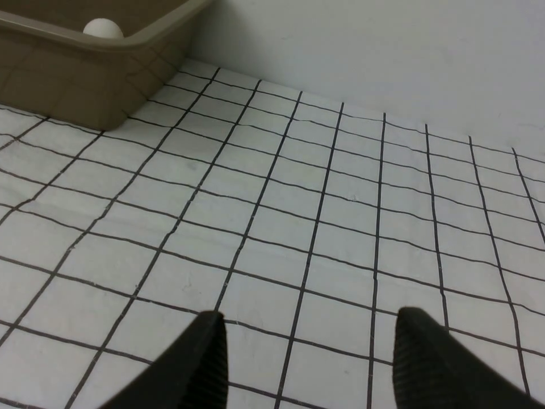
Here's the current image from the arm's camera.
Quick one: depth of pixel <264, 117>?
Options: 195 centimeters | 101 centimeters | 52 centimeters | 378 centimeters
52 centimeters
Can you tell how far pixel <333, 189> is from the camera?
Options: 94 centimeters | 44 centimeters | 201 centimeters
44 centimeters
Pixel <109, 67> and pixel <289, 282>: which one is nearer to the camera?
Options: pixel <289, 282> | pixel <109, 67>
pixel <289, 282>
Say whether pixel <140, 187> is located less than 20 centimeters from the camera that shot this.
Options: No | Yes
No
